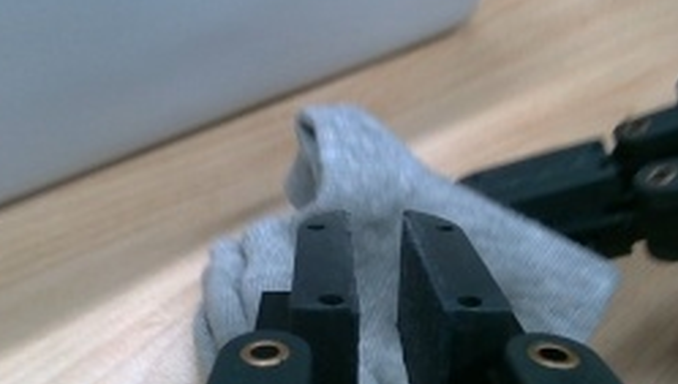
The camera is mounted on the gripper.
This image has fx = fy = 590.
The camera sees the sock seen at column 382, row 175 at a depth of 4.6 in.
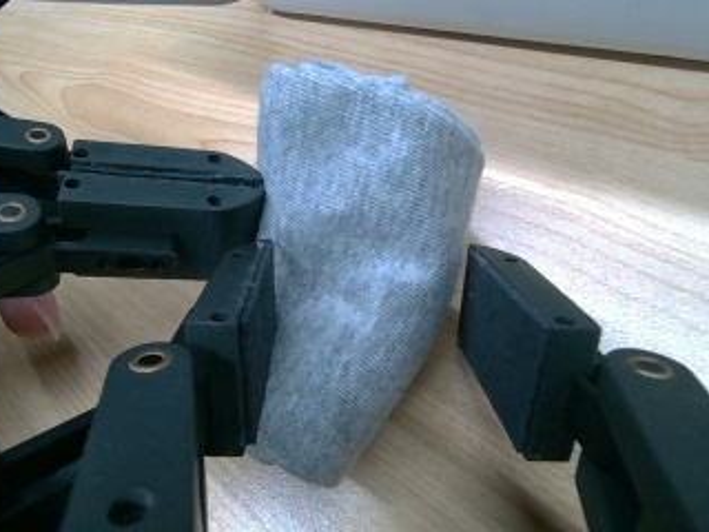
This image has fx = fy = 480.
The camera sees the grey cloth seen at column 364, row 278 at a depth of 3.4 in.
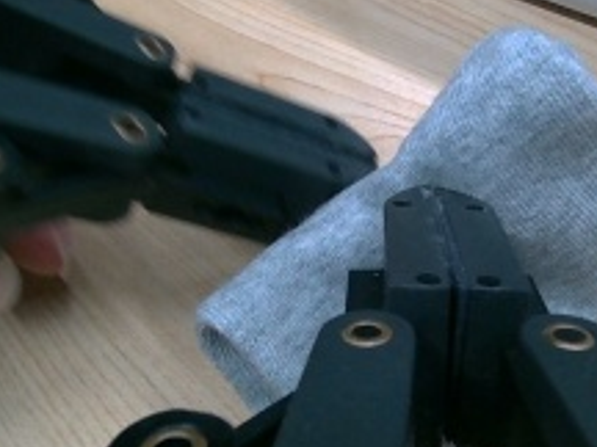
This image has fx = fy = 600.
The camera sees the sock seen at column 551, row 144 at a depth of 3.1 in.
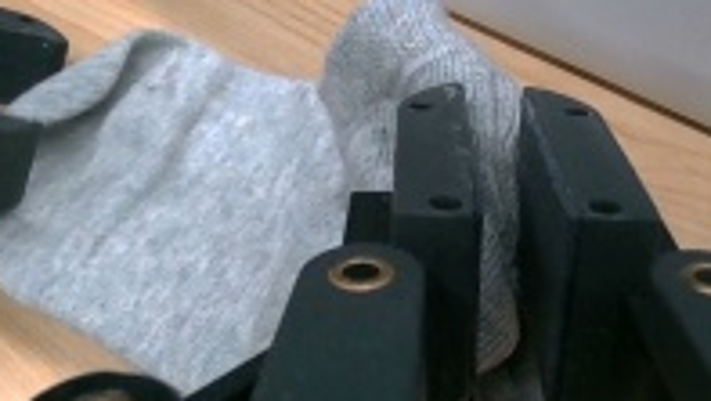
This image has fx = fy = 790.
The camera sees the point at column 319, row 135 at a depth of 7.4 in.
